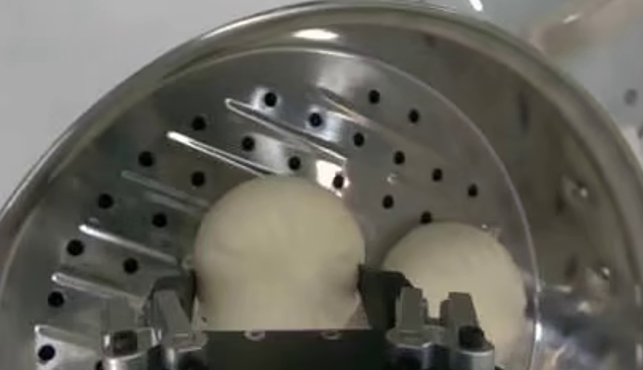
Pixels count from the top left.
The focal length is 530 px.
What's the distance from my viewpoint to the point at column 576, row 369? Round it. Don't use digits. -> twenty-nine centimetres
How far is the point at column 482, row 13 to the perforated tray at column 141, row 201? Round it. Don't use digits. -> thirty-six centimetres
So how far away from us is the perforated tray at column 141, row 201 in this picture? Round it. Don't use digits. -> twenty-two centimetres
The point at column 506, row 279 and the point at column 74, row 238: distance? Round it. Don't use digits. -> twenty centimetres
